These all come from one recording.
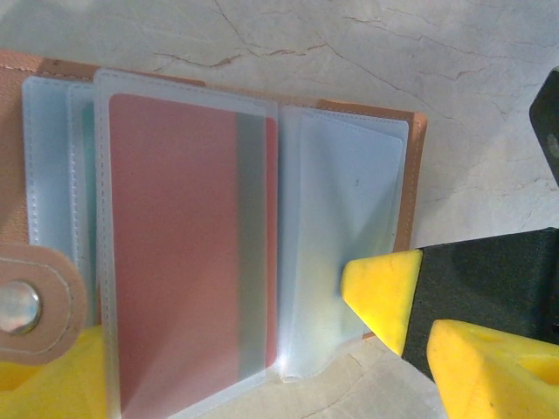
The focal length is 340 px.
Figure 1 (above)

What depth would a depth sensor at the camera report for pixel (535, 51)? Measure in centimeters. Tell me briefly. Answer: About 22.6 cm.
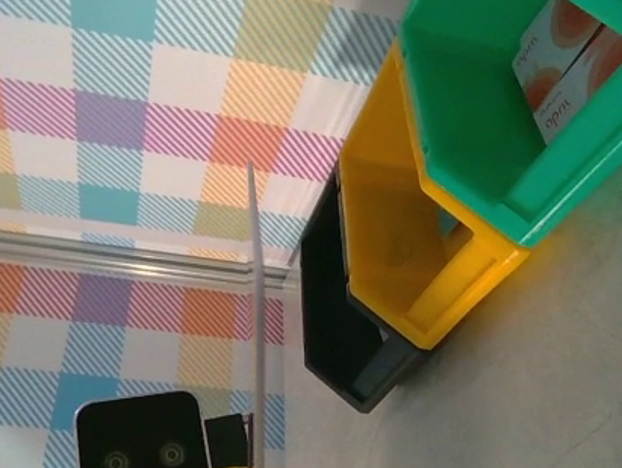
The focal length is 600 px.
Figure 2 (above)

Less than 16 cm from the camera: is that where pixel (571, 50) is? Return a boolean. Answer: false
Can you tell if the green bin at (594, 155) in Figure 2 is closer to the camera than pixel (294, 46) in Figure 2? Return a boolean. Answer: true
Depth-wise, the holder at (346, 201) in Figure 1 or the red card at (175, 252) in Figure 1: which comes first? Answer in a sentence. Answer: The nearer one is the red card.
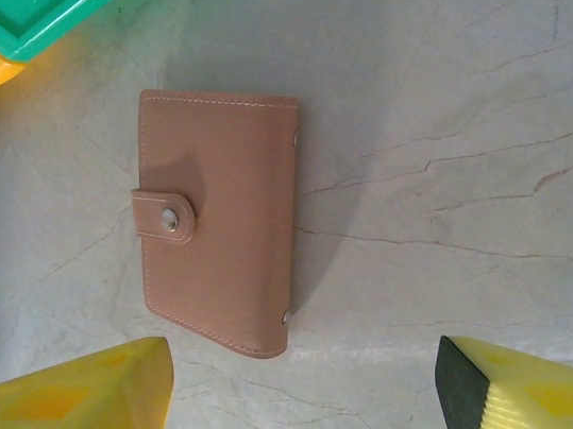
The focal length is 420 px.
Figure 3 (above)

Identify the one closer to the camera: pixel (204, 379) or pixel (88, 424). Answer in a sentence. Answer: Pretty sure it's pixel (88, 424).
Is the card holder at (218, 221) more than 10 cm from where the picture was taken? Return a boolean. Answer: true
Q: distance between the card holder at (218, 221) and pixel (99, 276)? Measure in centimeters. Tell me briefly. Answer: Around 11.9 cm, point to point.
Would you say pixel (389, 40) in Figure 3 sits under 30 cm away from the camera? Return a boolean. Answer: true
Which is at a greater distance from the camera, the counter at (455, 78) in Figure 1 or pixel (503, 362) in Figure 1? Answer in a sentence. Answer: The counter at (455, 78) in Figure 1 is further away.
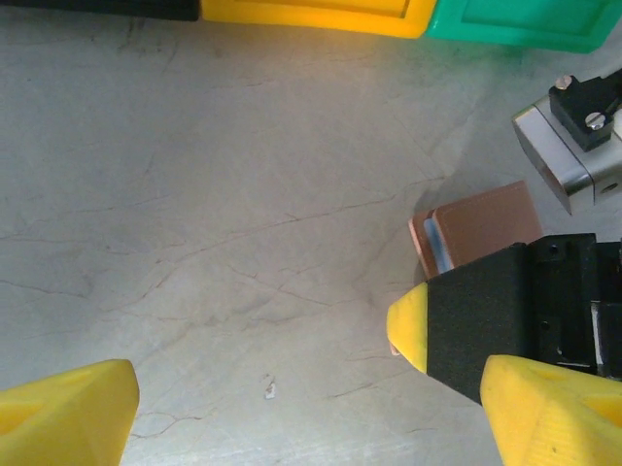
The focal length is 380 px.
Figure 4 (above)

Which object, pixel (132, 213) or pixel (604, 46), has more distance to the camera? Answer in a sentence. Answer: It's pixel (604, 46).
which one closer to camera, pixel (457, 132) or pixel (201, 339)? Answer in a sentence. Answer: Pixel (201, 339) is nearer the lens.
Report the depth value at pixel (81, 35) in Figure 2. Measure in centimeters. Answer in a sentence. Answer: I'd say 64.1 cm.
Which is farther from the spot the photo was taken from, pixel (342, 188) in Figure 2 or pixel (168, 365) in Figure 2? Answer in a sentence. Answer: Pixel (168, 365) in Figure 2 sits farther back.
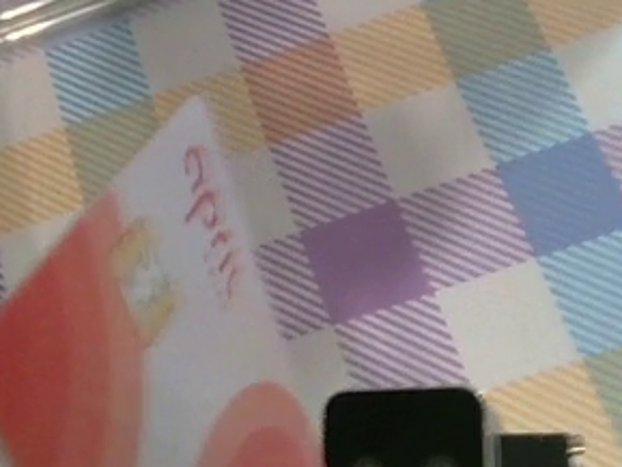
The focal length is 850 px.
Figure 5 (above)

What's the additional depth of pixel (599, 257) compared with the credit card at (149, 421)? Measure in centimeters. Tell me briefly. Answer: Looks like 63.7 cm.
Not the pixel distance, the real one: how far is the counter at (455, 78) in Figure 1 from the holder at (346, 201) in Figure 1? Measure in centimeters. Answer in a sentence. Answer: They're about 10.6 cm apart.
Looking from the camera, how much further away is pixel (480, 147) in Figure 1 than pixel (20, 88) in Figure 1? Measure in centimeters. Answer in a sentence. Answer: I'd say 11.9 cm.
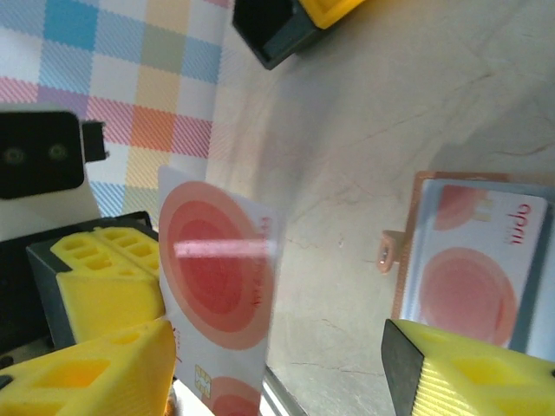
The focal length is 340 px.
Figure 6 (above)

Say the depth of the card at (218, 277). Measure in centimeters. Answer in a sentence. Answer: It's about 10.2 cm away.
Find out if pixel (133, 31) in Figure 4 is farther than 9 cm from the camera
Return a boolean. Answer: true
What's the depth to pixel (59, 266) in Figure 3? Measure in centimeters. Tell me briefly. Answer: Estimated at 26.3 cm.
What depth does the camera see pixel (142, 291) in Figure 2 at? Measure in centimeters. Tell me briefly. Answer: 96.8 cm from the camera.
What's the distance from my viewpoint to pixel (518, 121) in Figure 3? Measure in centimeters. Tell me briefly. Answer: Maybe 12.9 cm.
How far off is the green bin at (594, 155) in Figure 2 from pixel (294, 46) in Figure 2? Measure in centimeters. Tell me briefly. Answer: About 43.9 cm.
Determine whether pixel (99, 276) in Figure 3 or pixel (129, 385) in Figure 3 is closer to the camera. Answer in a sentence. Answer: It's pixel (129, 385) in Figure 3.
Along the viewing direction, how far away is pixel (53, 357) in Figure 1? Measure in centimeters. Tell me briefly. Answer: Estimated at 6.9 cm.
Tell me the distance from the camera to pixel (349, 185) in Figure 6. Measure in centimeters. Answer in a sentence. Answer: Pixel (349, 185) in Figure 6 sits about 29.1 cm away.
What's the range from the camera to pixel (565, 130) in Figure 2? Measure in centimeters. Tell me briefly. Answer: 29.0 cm.
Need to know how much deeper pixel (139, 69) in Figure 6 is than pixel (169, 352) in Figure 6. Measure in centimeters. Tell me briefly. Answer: 63.7 cm more distance.
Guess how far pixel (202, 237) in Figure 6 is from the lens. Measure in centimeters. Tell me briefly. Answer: About 10.3 cm.
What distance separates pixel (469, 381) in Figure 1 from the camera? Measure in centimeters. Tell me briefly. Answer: Looks like 7.5 cm.
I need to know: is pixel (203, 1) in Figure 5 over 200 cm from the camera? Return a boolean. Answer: false
